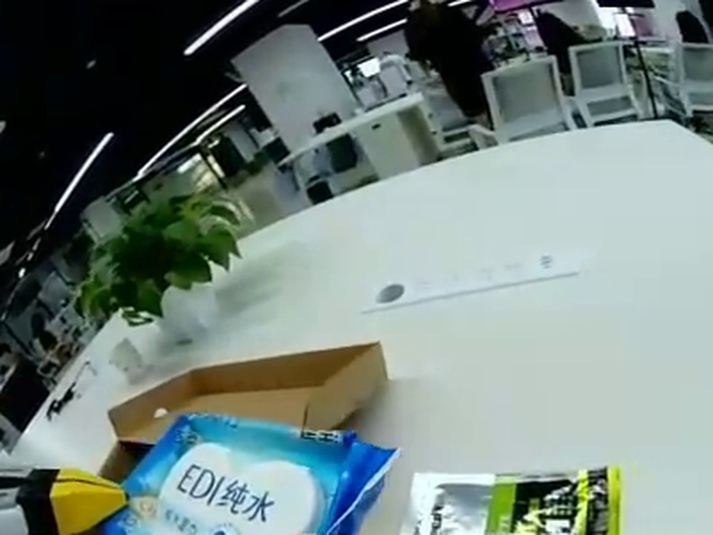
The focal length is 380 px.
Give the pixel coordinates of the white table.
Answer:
(658,313)

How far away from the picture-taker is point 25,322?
432.4 cm

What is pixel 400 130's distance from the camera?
2.978 metres

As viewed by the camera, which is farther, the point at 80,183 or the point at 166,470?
the point at 80,183

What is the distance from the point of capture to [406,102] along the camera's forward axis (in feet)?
10.508

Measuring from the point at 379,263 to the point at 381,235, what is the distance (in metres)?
0.111

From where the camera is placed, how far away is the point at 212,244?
67.5cm

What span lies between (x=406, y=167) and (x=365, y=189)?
2.220m

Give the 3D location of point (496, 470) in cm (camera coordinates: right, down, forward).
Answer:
(10.8, 14.2, 23.5)

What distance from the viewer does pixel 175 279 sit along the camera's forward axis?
2.032 ft

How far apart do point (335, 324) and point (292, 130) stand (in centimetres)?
549.2

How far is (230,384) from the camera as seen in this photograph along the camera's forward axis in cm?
45.3

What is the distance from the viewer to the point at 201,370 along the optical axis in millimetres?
473

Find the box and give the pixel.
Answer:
(267, 386)

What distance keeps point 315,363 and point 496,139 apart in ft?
5.910

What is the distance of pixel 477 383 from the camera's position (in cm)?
31.8

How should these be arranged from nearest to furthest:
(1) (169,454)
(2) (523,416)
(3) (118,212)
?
(1) (169,454), (2) (523,416), (3) (118,212)

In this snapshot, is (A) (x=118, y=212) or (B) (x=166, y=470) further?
(A) (x=118, y=212)

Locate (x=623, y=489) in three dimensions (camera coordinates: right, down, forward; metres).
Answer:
(0.185, 0.130, 0.172)
